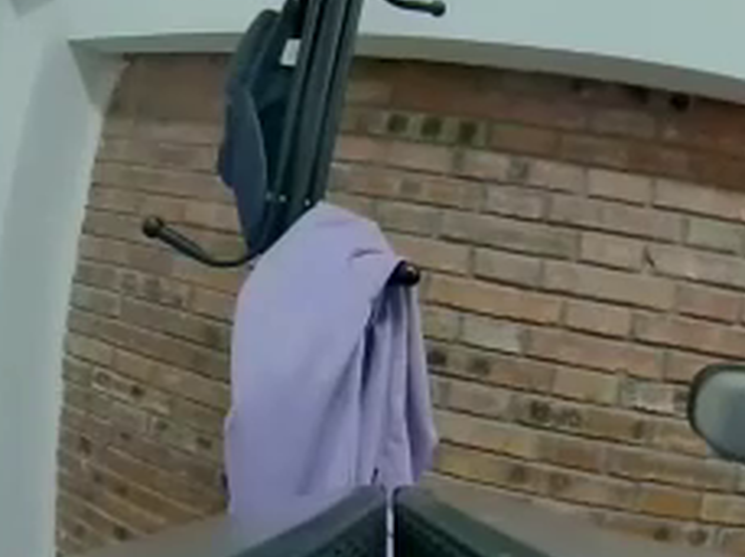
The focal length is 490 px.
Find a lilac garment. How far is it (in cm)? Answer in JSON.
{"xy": [326, 343], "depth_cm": 37.6}
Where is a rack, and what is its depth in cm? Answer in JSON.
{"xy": [291, 177], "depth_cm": 46.7}
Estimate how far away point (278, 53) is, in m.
0.484
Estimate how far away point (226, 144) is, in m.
0.468
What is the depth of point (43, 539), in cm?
100.7
